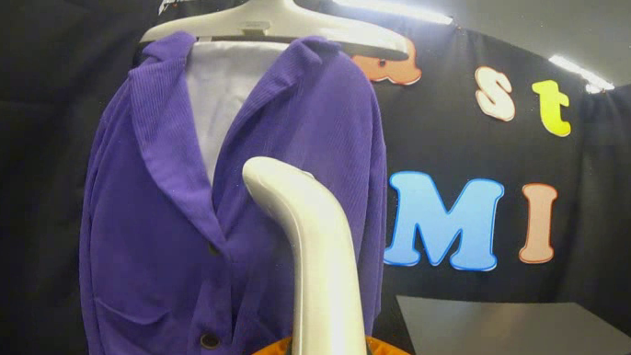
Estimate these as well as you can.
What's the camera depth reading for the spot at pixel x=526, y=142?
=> approximately 85.2cm
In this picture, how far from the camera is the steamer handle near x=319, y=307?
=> approximately 11.2cm
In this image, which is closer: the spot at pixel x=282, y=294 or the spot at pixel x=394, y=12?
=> the spot at pixel x=282, y=294
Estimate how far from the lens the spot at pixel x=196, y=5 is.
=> approximately 95.2cm
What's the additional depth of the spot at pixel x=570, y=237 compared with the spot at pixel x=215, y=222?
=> approximately 49.6cm
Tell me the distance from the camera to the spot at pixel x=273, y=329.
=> approximately 26.6cm
